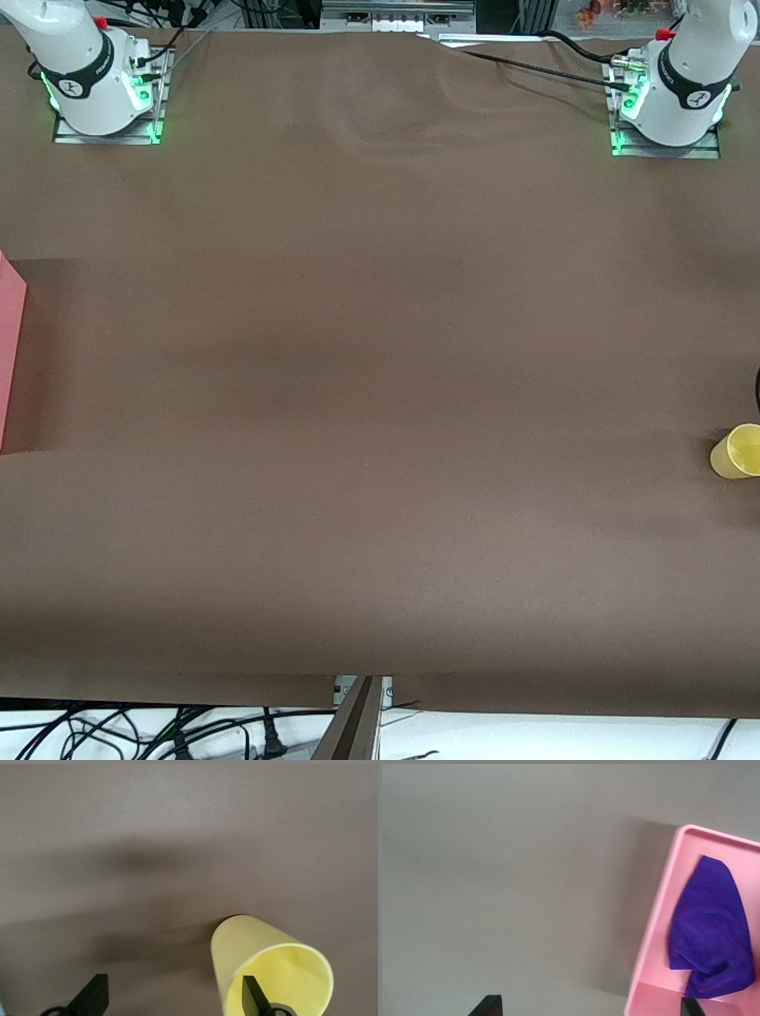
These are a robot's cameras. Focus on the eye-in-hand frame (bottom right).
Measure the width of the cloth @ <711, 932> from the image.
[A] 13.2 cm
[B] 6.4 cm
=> A
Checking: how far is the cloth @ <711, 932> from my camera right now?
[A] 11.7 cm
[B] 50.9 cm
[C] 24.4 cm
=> B
